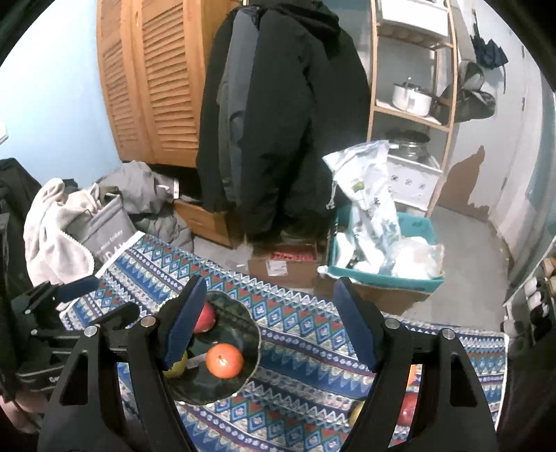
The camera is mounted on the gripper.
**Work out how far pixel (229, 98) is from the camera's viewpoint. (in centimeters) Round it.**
49

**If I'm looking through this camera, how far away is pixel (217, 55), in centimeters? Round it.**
48

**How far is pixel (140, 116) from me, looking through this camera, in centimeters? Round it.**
74

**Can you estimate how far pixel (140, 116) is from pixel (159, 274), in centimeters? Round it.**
72

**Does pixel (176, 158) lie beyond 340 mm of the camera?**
Yes.

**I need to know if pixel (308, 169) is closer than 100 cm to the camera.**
Yes.

